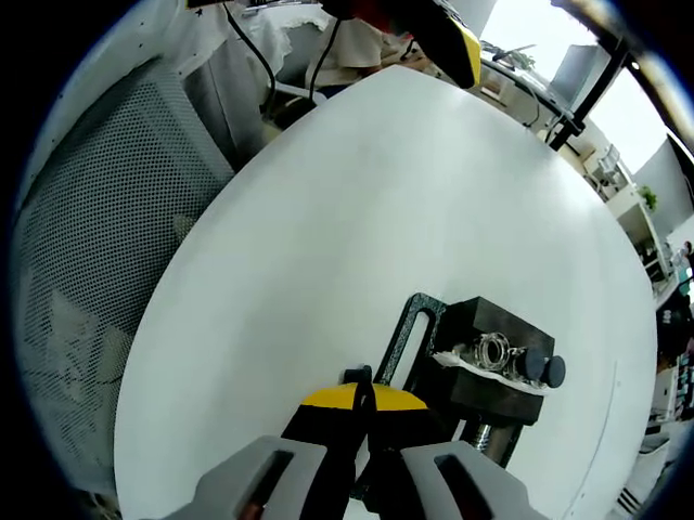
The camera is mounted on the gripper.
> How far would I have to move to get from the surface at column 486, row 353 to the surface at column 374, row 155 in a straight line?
19.7 centimeters
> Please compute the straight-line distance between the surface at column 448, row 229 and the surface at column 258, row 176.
17.5 centimeters
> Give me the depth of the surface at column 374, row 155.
20.6 centimeters
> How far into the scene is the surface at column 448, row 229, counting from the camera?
18.5 centimeters
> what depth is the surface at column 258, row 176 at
18.0 centimeters
